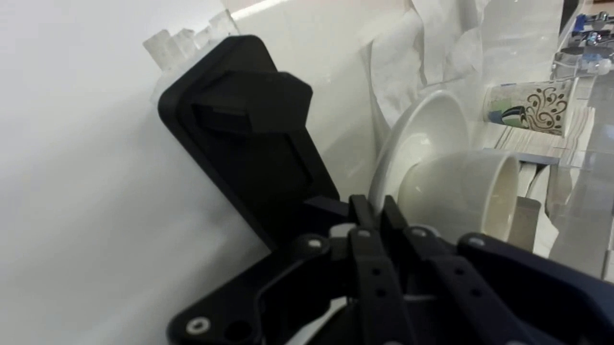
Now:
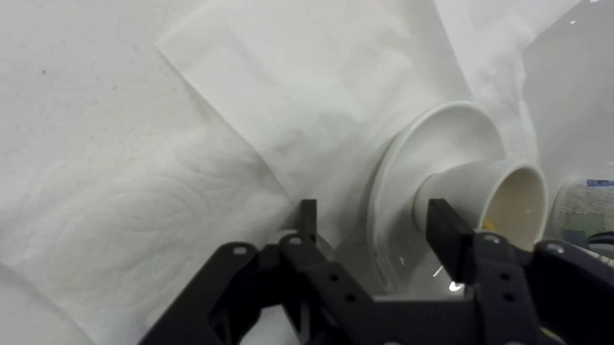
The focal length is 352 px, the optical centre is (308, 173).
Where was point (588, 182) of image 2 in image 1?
[501, 85]
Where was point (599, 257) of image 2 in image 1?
[506, 128]
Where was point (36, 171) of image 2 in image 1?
[369, 16]
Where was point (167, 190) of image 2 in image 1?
[393, 36]
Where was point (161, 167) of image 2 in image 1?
[393, 25]
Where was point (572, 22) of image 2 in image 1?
out of view
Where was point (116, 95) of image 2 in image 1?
out of view
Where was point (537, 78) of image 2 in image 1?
[486, 18]
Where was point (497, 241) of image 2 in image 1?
on the gripper
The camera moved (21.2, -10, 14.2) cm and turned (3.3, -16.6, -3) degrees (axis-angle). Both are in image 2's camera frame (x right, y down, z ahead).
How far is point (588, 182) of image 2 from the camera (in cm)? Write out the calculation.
Same point in image 1: (501, 85)
Lens distortion: small
Corrected for the turn = (501, 85) rotated by (-3.3, 16.6, 3) degrees = (665, 103)
Disparity in y = 103 − 182 = -79 px
Pixels from centre = 103 − 173 = -70 px
Depth = (focal length × move down − pixels from centre × move ahead) / disparity = (352 × (-10) − (-70) × 14.2) / (-79) = (-3520 − (-994)) / (-79) = -2526 / (-79) = 32.0 cm
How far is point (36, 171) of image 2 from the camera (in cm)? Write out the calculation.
Same point in image 1: (369, 16)
Lens distortion: small
Corrected for the turn = (369, 16) rotated by (-3.3, 16.6, 3) degrees = (489, 32)
Disparity in x = 489 − 36 = 453 px
Pixels from centre = 489 − 308 = 181 px
Depth = (focal length × move right − pixels from centre × move ahead) / disparity = (352 × 21.2 − 181 × 14.2) / 453 = (7462.4 − 2570.2) / 453 = 4892.2 / 453 = 10.8 cm
